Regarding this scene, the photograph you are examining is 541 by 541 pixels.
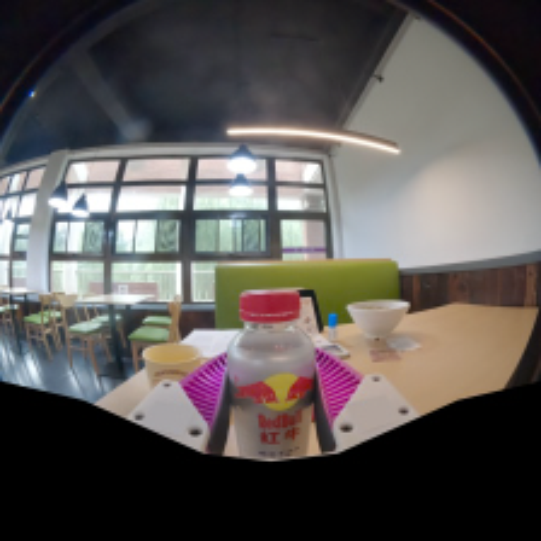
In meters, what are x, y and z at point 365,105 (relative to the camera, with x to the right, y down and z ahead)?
(1.109, -1.937, 1.697)

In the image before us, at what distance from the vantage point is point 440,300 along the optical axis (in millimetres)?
1066

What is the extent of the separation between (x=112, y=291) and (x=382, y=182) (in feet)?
12.384

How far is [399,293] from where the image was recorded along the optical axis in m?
1.429

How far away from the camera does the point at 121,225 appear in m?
2.566

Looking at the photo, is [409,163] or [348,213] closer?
[409,163]

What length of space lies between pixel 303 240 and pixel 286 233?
0.996 ft

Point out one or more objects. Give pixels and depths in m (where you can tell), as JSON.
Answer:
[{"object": "white bowl", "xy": [377, 315], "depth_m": 0.534}, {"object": "wooden table", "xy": [464, 353]}, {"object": "yellow bowl", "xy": [172, 358]}, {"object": "clear bottle", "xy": [271, 394]}]

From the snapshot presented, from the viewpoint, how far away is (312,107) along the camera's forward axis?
2.228m

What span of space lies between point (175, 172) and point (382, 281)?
3285 mm

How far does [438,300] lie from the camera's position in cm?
109.5

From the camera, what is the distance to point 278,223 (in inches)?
129.16

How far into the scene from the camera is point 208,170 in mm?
3092

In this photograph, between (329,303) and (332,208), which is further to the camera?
(332,208)

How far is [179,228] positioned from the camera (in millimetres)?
2932

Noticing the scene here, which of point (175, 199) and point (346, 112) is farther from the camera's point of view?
point (175, 199)

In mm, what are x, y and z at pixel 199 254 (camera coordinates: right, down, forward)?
(-1077, -216, 3003)

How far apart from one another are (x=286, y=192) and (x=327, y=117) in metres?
1.448
